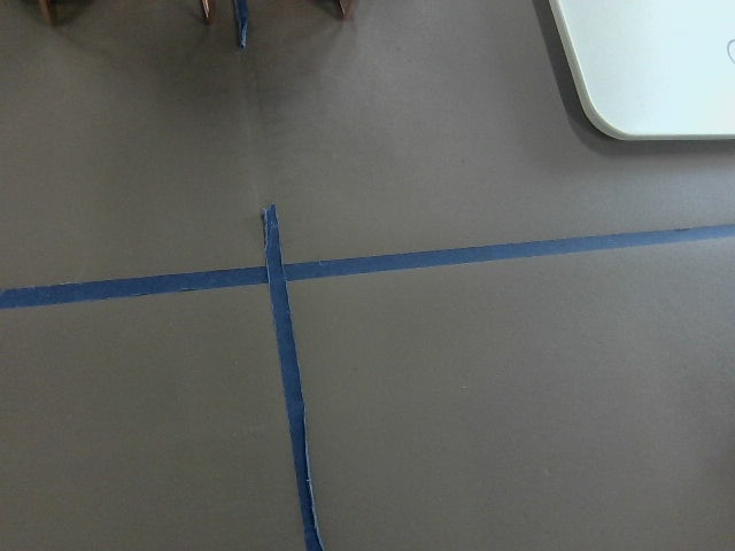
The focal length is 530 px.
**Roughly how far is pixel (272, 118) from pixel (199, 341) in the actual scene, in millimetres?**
About 140 mm, straight-line.

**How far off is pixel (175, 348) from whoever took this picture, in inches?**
I'd say 10.7 in.

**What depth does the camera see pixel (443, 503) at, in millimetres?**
It's roughly 288 mm from the lens.

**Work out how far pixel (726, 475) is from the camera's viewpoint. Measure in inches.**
That's 13.6 in.

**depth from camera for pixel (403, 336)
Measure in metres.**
About 0.308 m from the camera.

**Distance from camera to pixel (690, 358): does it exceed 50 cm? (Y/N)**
N

